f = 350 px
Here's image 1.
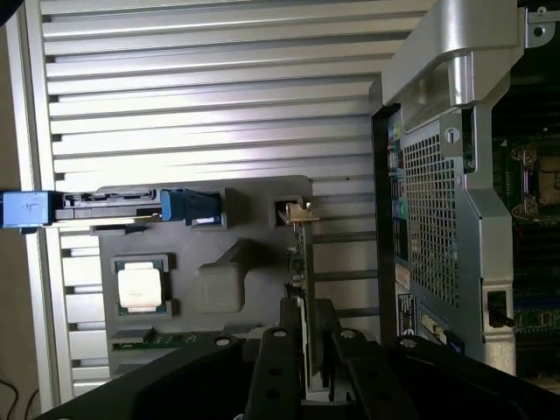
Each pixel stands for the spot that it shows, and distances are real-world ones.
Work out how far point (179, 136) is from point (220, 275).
approx. 0.198 metres
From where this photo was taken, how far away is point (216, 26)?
approx. 0.343 metres
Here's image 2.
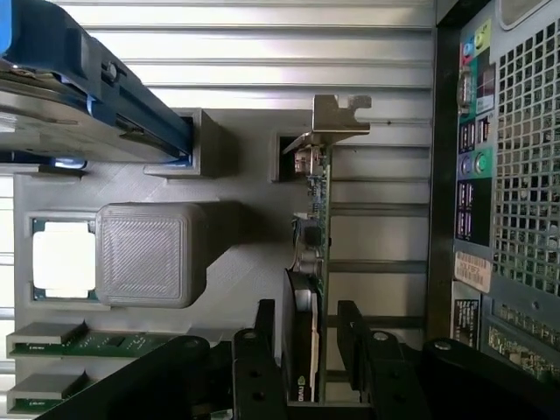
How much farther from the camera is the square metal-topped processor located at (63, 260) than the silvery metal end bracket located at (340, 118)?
approx. 0.114 metres
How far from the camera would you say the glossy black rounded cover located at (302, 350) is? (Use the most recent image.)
approx. 0.159 metres
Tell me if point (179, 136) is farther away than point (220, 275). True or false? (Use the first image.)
true
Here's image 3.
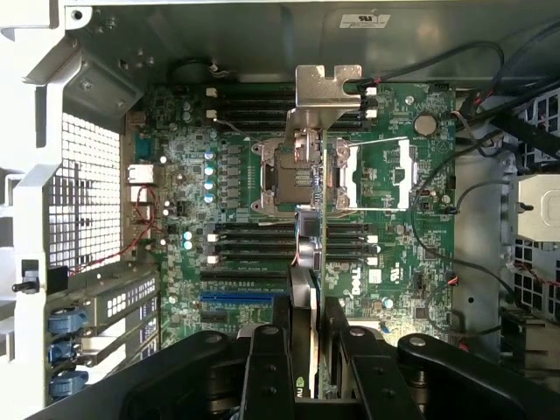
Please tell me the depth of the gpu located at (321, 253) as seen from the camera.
approx. 0.148 metres
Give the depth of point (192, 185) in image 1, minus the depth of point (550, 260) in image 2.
0.215 metres
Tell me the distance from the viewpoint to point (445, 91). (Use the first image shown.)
approx. 0.206 metres
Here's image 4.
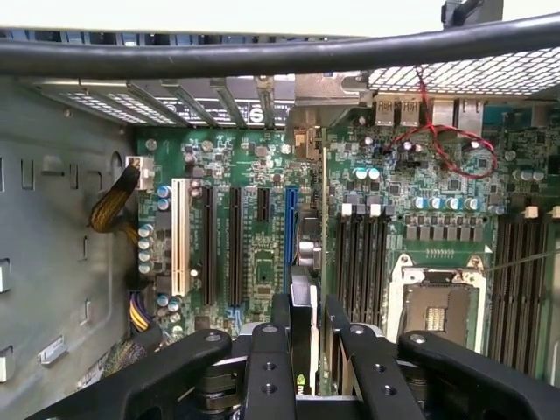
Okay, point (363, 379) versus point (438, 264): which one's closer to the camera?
point (363, 379)
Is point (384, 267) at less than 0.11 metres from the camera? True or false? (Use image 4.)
false
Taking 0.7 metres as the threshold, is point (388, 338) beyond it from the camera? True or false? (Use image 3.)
false
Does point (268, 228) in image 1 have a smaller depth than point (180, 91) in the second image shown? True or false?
false
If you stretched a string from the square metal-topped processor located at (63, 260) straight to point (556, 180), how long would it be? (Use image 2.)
approx. 0.270 metres
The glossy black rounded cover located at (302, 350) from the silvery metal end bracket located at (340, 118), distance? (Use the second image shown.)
approx. 0.107 metres
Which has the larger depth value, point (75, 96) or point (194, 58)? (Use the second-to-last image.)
point (194, 58)
